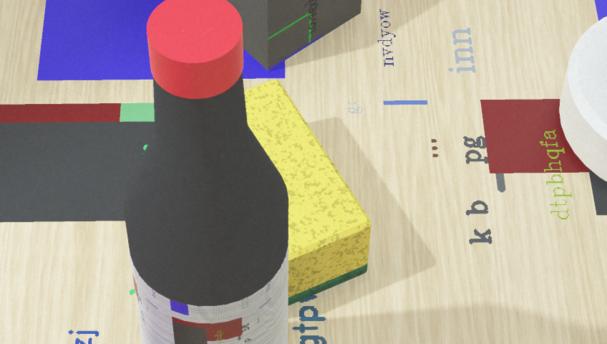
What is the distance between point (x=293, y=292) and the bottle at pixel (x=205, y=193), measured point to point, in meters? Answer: ~0.173 metres.
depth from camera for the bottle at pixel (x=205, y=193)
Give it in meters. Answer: ~0.496 metres.
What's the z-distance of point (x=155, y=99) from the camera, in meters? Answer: ~0.478 metres.
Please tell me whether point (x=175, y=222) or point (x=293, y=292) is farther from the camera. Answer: Point (x=293, y=292).
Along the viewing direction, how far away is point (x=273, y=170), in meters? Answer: ~0.523 metres.
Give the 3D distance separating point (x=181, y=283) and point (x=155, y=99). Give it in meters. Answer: ~0.077 metres.
